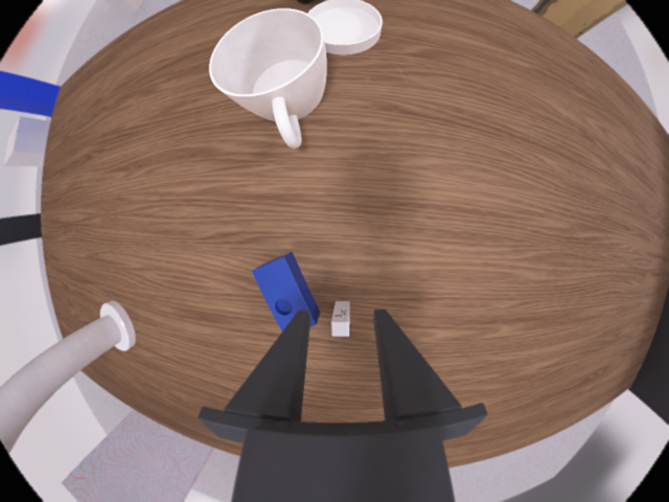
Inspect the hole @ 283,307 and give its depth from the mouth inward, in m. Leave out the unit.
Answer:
0.007
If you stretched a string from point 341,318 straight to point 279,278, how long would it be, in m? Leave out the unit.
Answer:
0.067
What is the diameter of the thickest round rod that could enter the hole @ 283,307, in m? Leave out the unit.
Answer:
0.017
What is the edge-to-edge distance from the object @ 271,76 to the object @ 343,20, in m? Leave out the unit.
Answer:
0.022
